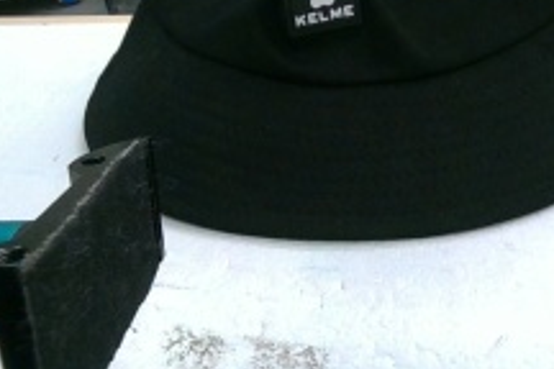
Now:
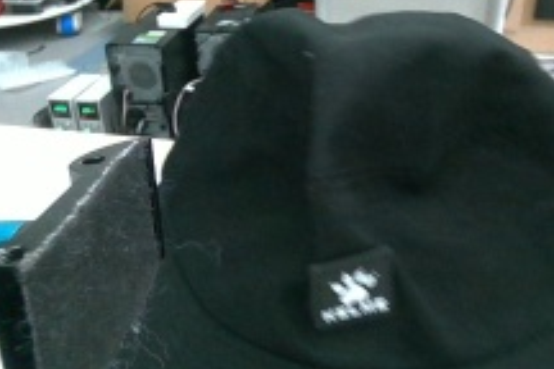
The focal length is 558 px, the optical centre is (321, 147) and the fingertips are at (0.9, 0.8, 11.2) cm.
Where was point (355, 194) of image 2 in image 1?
out of view
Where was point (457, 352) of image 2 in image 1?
[426, 62]
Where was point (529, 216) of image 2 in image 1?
out of view
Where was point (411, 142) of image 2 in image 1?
out of view
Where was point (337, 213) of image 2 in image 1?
out of view
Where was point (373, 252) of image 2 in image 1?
out of view
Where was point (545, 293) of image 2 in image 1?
[510, 12]
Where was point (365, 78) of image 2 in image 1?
out of view
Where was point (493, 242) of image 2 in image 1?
out of view
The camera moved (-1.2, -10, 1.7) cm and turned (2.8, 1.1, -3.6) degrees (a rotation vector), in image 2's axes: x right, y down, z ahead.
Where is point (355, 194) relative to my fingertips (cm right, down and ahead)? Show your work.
In image 1: out of view, so can't triangulate
Depth by eye ≈ 20.5 cm
Right of the camera = (x - centre x) · depth / focal length = (355 - 321) · 20.5 / 558 = 1.2 cm
Down from the camera = (y - centre y) · depth / focal length = (194 - 147) · 20.5 / 558 = 1.7 cm
From the fingertips = (right, down, depth) - fingertips = (1.2, 1.7, 20.5) - (0.9, 0.8, 11.2) = (0.3, 0.9, 9.3) cm
Is that point where the fingertips would close? no
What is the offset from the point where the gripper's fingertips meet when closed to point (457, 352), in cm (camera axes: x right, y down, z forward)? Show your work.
In image 1: (426, 62)
Lens distortion: small
With the camera's turn undone = (426, 62) rotated by (-2.8, -1.1, 3.6) degrees = (419, 96)
Disparity in y = 96 - 352 = -256 px
Pixels from centre = 96 - 147 = -51 px
Depth = (focal length · move down - pixels from centre · move ahead) / disparity = (558 · (-10) - (-51) · 1.7) / (-256) = (-5580 - (-86.7)) / (-256) = -5493.3 / (-256) = 21.5 cm
Right of the camera = (x - centre x) · depth / focal length = (457 - 321) · 21.5 / 558 = 5.2 cm
Down from the camera = (y - centre y) · depth / focal length = (352 - 147) · 21.5 / 558 = 7.9 cm
From the fingertips = (right, down, depth) - fingertips = (5.2, 7.9, 21.5) - (0.9, 0.8, 11.2) = (4.3, 7.1, 10.3) cm
Is that point where the fingertips would close? no
